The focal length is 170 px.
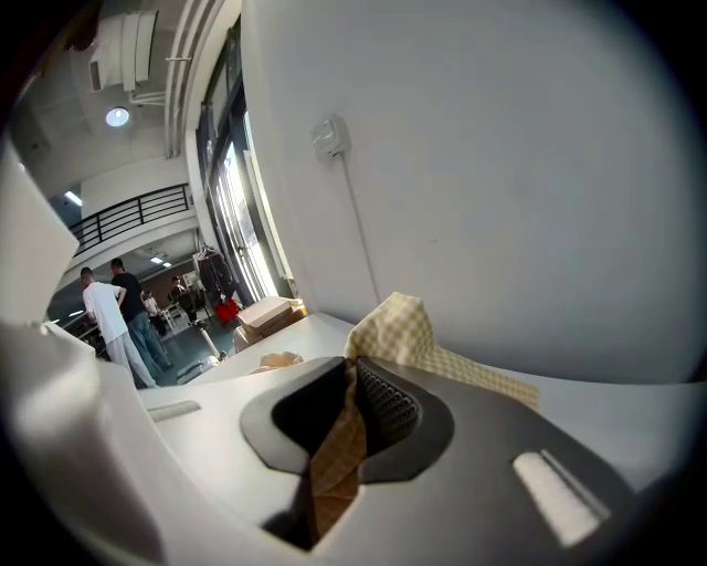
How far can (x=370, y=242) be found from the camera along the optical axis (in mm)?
387

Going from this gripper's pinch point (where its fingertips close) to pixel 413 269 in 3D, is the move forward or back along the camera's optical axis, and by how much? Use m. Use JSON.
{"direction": "forward", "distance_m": 0.234}

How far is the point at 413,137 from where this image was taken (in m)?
0.238

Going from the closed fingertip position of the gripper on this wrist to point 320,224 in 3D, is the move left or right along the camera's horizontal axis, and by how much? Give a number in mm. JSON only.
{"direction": "left", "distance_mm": 91}

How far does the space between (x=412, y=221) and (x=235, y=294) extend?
3.572 m

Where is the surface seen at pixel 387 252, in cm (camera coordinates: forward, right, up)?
(36.8, 7.4, 5.6)

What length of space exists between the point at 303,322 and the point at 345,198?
0.445 meters

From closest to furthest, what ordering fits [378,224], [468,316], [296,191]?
[468,316] → [378,224] → [296,191]

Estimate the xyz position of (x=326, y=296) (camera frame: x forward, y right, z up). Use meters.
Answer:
(0.583, -0.099, -0.067)

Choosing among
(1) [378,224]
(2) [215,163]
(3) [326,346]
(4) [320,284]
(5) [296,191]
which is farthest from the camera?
(2) [215,163]

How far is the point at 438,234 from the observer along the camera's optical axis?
0.283 meters

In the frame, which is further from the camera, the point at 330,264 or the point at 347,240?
the point at 330,264

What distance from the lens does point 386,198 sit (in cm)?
32.2

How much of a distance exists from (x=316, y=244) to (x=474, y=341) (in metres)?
0.493

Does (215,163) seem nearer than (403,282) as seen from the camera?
No

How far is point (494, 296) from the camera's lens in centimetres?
24.8

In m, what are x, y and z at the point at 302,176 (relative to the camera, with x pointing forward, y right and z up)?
(0.445, -0.157, 0.305)

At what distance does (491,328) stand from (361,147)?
0.457 metres

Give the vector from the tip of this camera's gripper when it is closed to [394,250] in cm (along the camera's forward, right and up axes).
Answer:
(24.7, 9.5, 11.2)

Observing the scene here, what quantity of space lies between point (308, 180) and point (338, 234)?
0.618 ft

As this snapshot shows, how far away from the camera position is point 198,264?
249.3cm

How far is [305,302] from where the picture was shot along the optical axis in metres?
0.671

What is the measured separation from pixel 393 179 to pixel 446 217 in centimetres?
12.6

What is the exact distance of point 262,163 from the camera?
20.79 inches

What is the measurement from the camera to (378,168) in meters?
0.305

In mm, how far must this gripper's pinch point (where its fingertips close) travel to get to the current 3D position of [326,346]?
343

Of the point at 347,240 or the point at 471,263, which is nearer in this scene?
the point at 471,263
